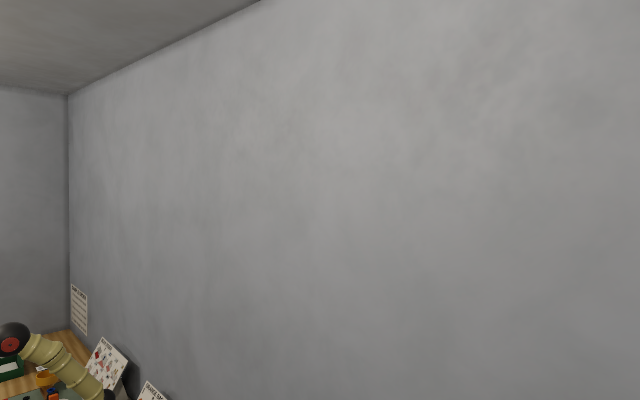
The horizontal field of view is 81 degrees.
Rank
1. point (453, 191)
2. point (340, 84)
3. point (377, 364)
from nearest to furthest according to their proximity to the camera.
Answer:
point (453, 191) < point (377, 364) < point (340, 84)

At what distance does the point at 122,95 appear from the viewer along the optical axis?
2131 millimetres

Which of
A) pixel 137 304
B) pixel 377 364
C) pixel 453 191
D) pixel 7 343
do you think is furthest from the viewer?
pixel 137 304

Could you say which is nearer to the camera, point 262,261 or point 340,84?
point 340,84

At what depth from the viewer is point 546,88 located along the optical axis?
685 mm

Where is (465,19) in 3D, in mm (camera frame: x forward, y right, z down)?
(784, 304, -378)

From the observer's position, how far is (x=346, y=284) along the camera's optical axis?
1022 millimetres

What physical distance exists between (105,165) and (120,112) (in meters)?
0.40

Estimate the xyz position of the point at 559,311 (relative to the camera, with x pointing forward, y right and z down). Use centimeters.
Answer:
(67.8, 43.4, 20.2)

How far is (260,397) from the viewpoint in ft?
4.26

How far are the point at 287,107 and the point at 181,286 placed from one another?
99.9 cm

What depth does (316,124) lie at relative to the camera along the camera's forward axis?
108.7 cm

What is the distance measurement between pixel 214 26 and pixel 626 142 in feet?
4.48

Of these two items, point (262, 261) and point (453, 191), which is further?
point (262, 261)

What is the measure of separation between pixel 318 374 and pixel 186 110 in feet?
3.89

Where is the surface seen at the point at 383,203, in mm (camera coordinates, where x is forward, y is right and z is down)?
(934, 158, 9)

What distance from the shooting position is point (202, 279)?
155.6 centimetres

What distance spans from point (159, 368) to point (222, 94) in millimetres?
1387

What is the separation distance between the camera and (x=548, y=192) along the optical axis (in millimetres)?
686

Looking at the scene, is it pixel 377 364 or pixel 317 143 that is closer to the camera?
pixel 377 364

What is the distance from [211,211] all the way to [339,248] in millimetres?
675

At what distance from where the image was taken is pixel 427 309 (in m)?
0.86

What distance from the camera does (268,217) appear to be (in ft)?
4.09
